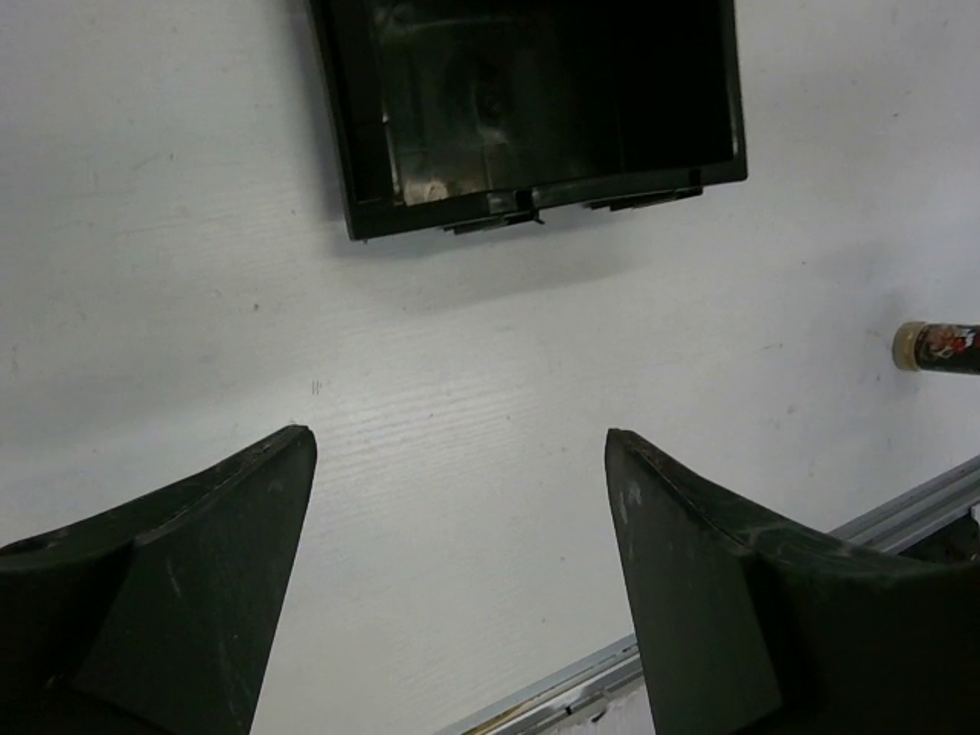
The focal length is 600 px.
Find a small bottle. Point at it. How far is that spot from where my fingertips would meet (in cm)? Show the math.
Where the fingertips would meet: at (456, 441), depth ≈ 14.9 cm
Small bottle: at (940, 348), depth ≈ 43.9 cm
Ahead = object depth − fingertip depth = 43.9 − 14.9 = 29.0 cm
Right of the fingertips ≈ 34.7 cm
Down from the fingertips ≈ -3.5 cm
Total distance = √(ahead² + right² + down²) = √(29.0² + 34.7² + (-3.5)²) = 45.4 cm
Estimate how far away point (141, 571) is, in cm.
7.6
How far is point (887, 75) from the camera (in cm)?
43.3
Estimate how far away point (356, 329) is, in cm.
28.7
